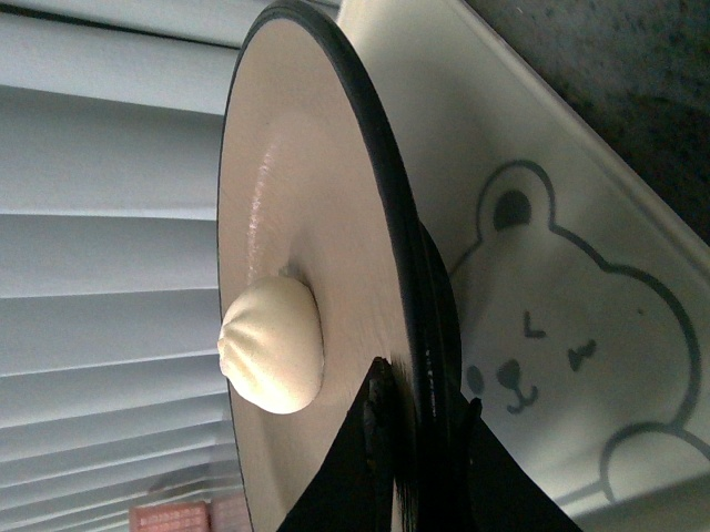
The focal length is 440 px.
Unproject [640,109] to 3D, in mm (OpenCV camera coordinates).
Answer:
(67, -38, 103)

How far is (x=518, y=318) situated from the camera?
0.445ft

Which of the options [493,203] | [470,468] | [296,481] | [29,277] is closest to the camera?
[470,468]

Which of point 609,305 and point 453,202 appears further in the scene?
point 453,202

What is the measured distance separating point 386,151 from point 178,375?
667mm

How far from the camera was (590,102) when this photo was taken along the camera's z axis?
115mm

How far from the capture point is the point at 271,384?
0.163 m

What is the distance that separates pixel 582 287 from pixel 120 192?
1.134 ft

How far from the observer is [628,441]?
0.102 meters

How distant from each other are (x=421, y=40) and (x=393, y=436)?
165 millimetres

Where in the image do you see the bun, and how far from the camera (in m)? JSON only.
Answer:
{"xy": [272, 347], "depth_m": 0.164}

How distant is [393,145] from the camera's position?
0.074 m

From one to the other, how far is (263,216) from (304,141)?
69mm

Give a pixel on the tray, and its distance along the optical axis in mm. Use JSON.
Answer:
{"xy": [533, 222], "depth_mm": 129}

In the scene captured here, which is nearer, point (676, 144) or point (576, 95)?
point (676, 144)

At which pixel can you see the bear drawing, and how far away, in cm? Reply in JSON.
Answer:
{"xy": [555, 345], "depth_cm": 12.3}

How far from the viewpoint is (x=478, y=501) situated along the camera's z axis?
0.198 ft

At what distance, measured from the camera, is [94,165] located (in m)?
0.335

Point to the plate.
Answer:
(323, 166)

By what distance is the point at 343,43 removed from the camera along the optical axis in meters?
0.087

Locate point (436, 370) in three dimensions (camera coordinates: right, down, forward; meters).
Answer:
(0.013, 0.016, 0.069)
